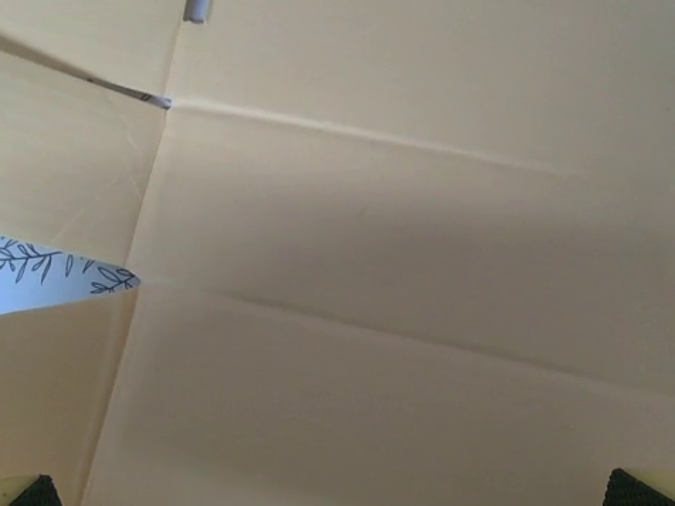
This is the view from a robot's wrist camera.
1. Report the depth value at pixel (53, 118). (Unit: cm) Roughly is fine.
12 cm
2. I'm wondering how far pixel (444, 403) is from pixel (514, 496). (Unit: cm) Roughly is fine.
2 cm
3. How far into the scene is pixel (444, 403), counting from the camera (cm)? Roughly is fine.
11 cm
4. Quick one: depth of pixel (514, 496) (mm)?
104 mm
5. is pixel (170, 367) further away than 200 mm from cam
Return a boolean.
false
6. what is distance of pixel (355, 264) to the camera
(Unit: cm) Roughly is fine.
12 cm
